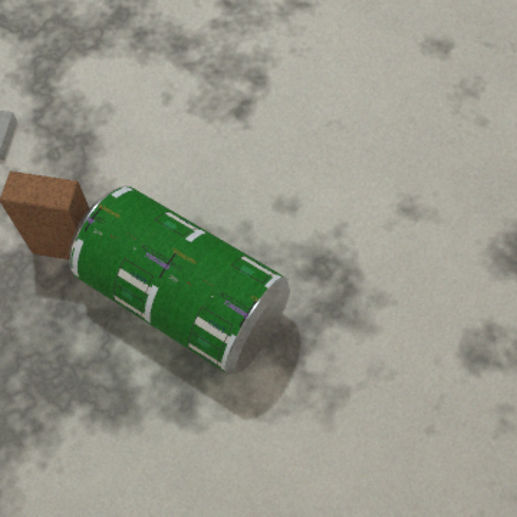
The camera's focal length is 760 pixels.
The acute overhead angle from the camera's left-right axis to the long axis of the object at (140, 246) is 33 degrees.
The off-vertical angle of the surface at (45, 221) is 0 degrees.
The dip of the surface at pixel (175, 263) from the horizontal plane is 7 degrees.
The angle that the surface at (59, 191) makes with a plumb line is 90 degrees.
